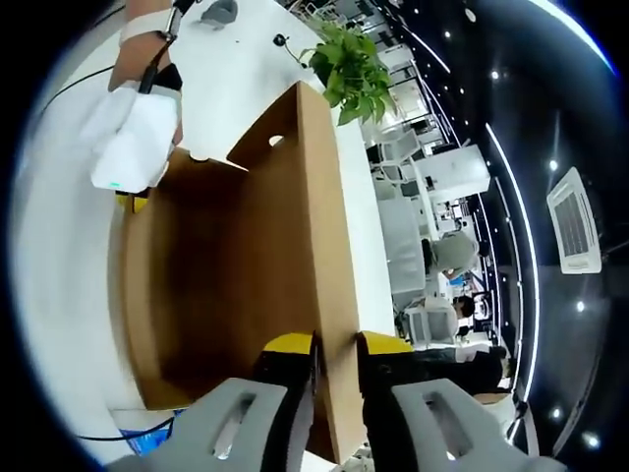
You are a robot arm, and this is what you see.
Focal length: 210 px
Q: point (284, 84) vs point (439, 335), which is further away
Reply in plain English.
A: Point (439, 335) is the more distant one.
Q: How far away from the viewer does point (267, 92) sit? Reply in plain English.
A: 47.1 cm from the camera.
Q: Depth-wise, point (176, 334) or point (196, 101): which comes first? Reply in plain English.
A: Point (176, 334) is nearer.
Q: Can you tell me whether point (227, 81) or point (179, 335) is closer to the camera? Reply in plain English.
A: Point (179, 335) sits closer.
Q: distance point (227, 81) and point (284, 84)
Reply in plain English.
A: They're about 25.6 cm apart.
